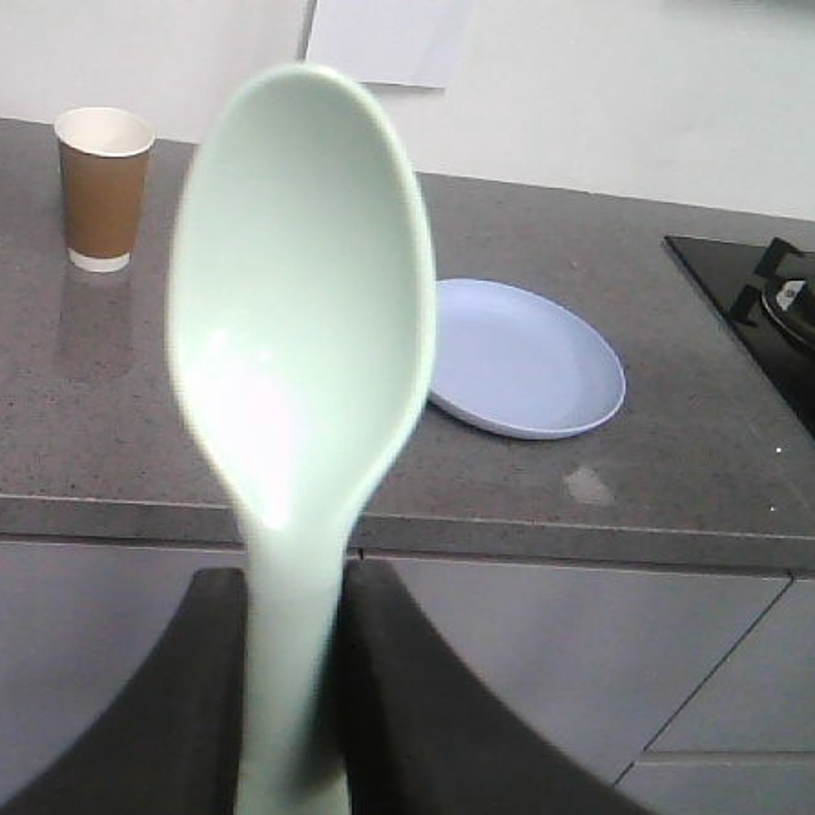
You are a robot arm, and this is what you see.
width of the cup near (103, 141)? Answer in metres.

0.069

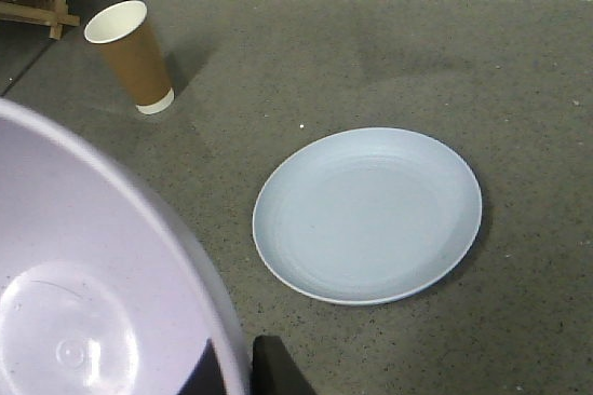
width of the plate near (368, 215)? Answer in metres.

0.219

